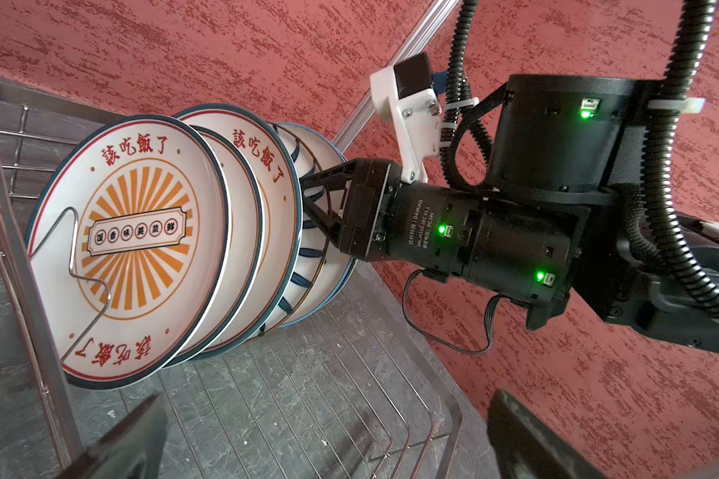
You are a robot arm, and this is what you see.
1. To close up the space between the gripper and the rack @ 348,422, which way should the gripper move sideways?
Right.
2. Camera directions only: what left/right, up/down and forward/back move takes the blue-rimmed plate @ 140,180 to the rack @ 348,422?
16.8 cm right, 24.9 cm down, 13.3 cm forward.
